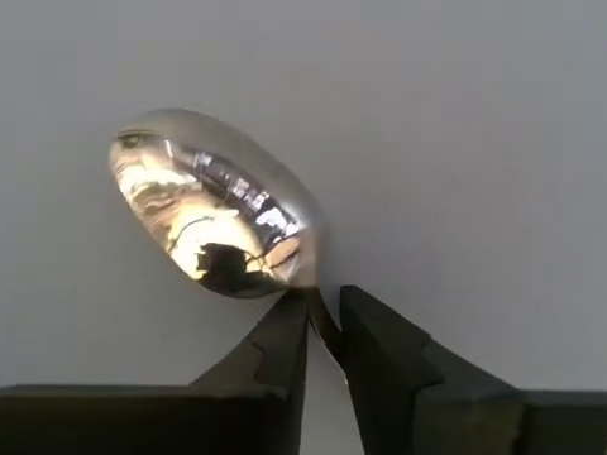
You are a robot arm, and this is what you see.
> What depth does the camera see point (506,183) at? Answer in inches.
4.2 in
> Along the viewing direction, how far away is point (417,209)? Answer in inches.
4.2 in
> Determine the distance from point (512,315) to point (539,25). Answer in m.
0.073 m
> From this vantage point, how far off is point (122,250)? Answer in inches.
4.3 in
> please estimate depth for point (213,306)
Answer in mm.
109 mm
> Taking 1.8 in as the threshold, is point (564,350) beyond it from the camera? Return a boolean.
true
